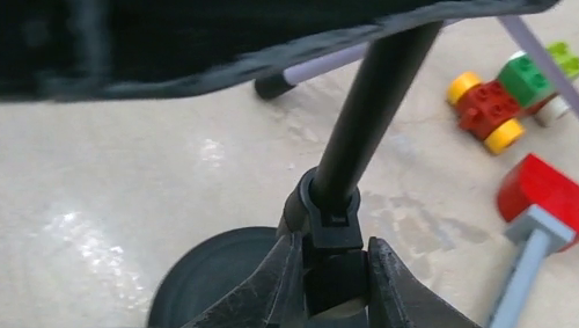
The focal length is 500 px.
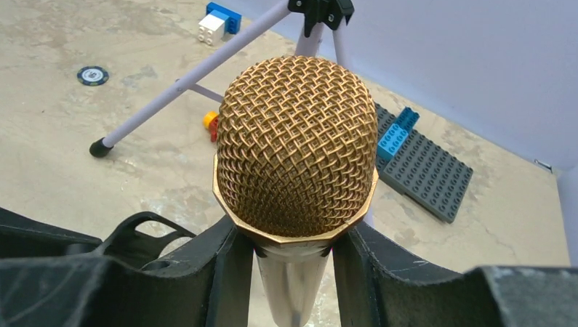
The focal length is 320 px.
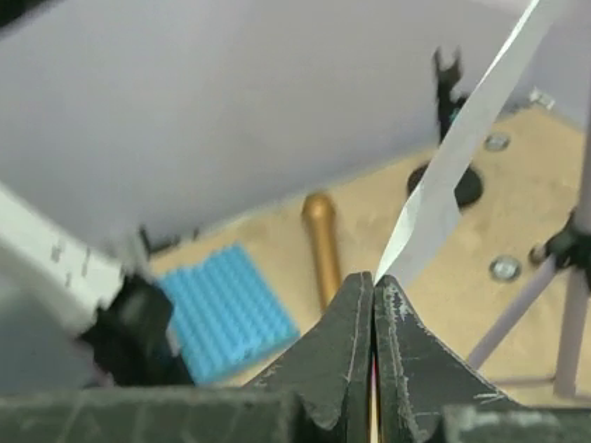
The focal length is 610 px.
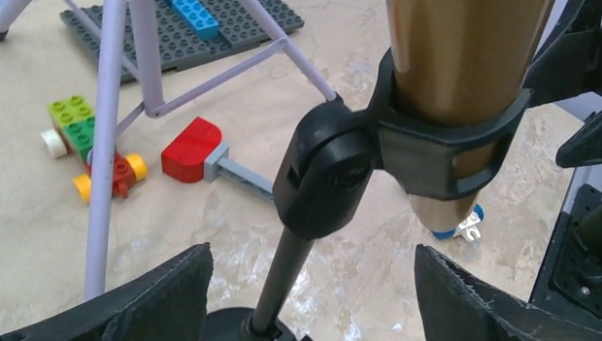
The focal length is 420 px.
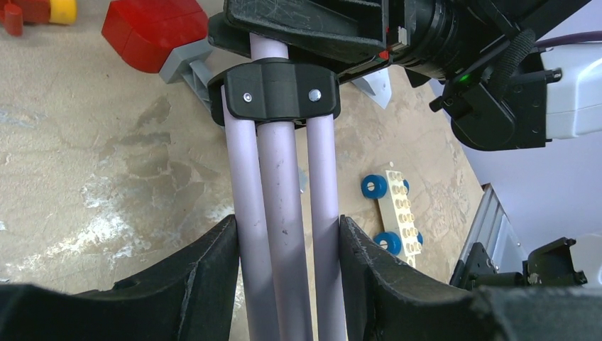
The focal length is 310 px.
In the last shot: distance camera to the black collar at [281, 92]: 5.3 in
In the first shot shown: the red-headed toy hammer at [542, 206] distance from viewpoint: 12.1 in
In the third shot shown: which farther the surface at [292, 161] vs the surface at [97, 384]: The surface at [292, 161]
